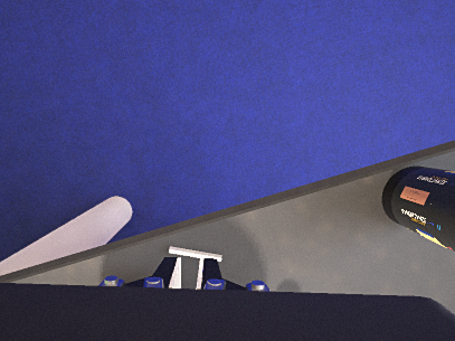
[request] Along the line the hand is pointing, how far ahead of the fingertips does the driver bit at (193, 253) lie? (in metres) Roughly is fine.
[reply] 0.12 metres
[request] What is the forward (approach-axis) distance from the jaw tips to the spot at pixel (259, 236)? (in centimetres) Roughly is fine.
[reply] 12 centimetres
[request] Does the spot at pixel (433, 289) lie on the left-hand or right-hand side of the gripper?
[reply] right
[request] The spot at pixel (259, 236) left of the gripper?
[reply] no
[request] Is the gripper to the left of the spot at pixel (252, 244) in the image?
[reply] yes
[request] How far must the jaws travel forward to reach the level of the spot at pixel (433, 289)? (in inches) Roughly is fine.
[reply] 5 inches
